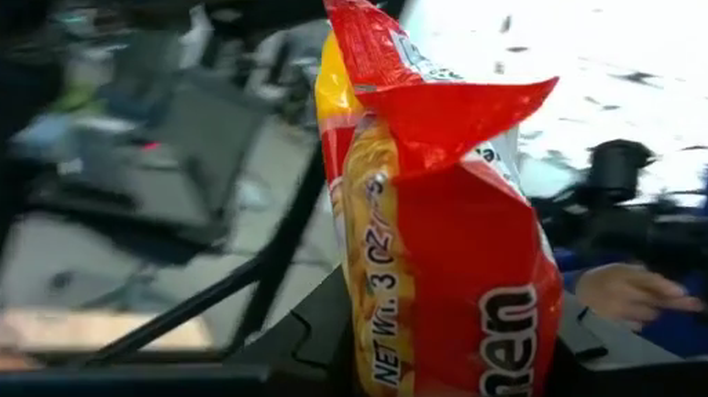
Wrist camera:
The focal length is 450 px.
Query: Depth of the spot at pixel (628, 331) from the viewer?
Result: Around 65 mm
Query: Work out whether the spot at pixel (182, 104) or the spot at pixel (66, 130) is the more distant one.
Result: The spot at pixel (182, 104)
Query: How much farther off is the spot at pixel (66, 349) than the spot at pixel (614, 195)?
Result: Around 207 mm
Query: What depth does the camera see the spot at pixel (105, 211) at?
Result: Around 1012 mm
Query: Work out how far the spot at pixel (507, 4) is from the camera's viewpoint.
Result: Around 3551 mm
